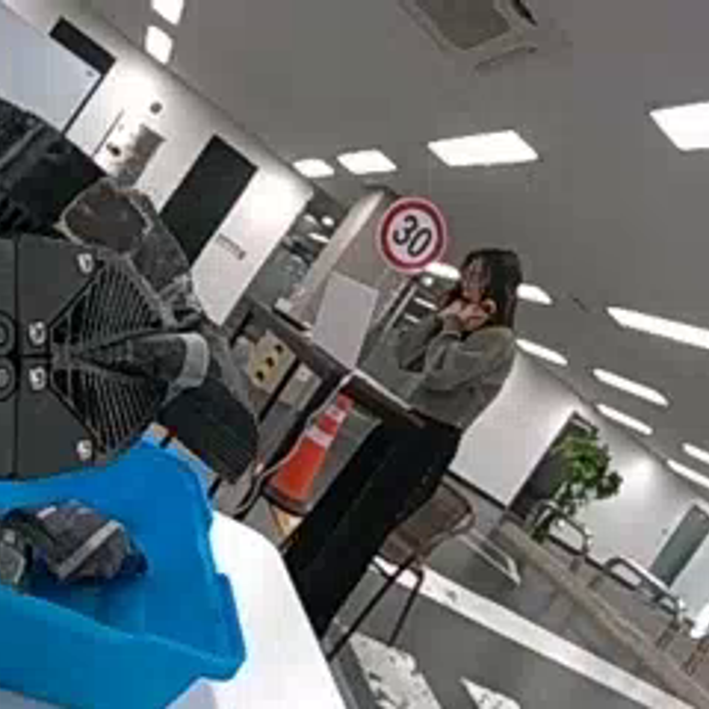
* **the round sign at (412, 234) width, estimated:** 41.8 centimeters.
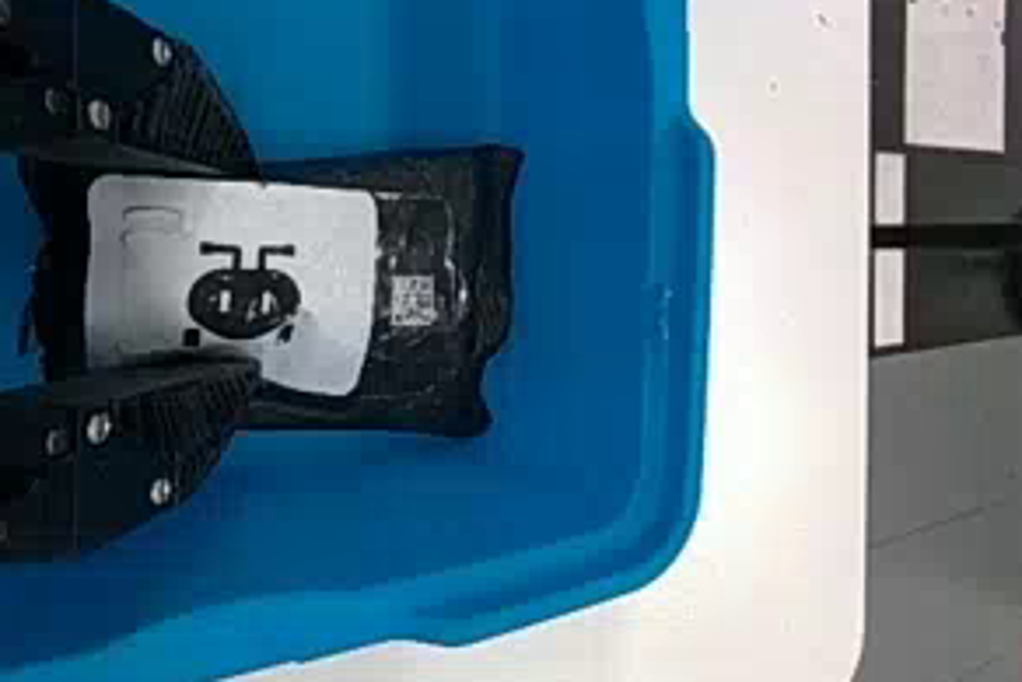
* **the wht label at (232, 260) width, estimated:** 3.9 centimeters.
